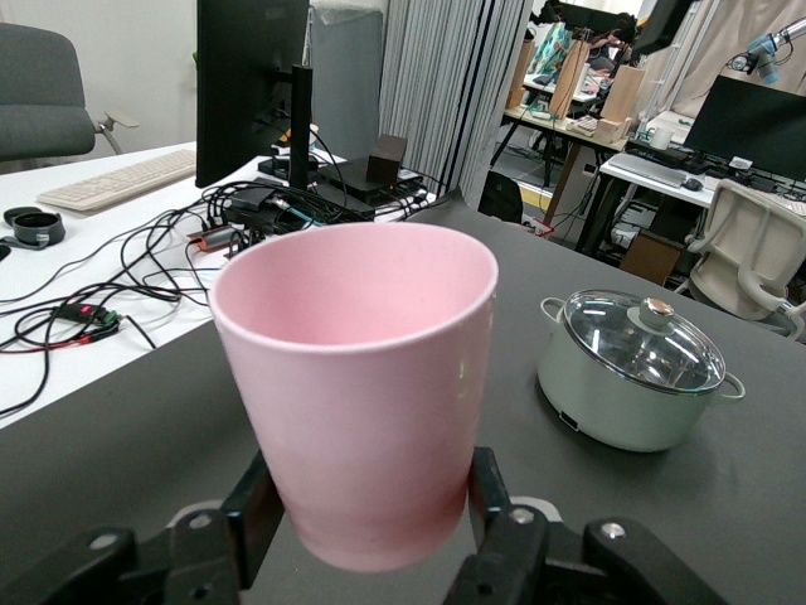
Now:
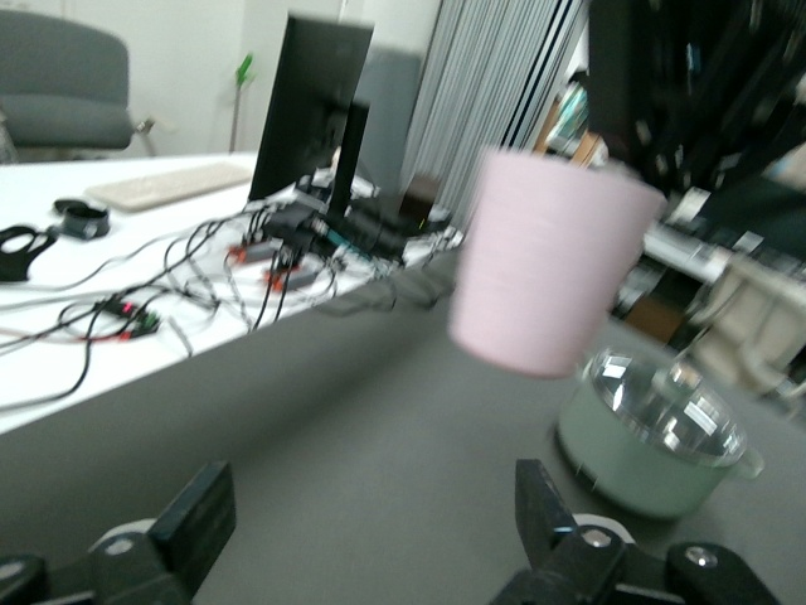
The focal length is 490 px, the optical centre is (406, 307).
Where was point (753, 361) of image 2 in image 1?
[753, 283]
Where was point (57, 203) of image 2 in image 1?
[6, 214]
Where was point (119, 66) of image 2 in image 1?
[67, 66]
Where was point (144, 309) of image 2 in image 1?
[102, 310]
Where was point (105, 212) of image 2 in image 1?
[57, 217]
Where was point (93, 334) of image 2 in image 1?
[51, 341]
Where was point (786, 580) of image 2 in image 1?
[780, 497]
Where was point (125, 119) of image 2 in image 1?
[84, 120]
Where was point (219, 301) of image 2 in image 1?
[182, 292]
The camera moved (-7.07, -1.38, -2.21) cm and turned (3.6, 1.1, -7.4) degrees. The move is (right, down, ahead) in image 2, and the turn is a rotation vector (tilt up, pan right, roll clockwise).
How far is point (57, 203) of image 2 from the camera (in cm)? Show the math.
Same point in image 1: (6, 214)
Lens distortion: small
Corrected for the turn = (6, 214) rotated by (-3.6, -1.1, 7.4) degrees = (9, 193)
Parallax in x = 9 - 57 = -48 px
Pixels from centre = 9 - 406 = -397 px
Depth = (focal length * move right - pixels from centre * move ahead) / parallax = (490 * (-7.07) - (-397) * (-2.21)) / (-48) = (-3464.3 - 877.37) / (-48) = -4341.67 / (-48) = 90.5 cm
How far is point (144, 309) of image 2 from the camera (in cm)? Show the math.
Same point in image 1: (102, 310)
Lens distortion: small
Corrected for the turn = (102, 310) rotated by (-3.6, -1.1, 7.4) degrees = (89, 301)
Parallax in x = 89 - 144 = -55 px
Pixels from centre = 89 - 406 = -317 px
Depth = (focal length * move right - pixels from centre * move ahead) / parallax = (490 * (-7.07) - (-317) * (-2.21)) / (-55) = (-3464.3 - 700.57) / (-55) = -4164.87 / (-55) = 75.7 cm
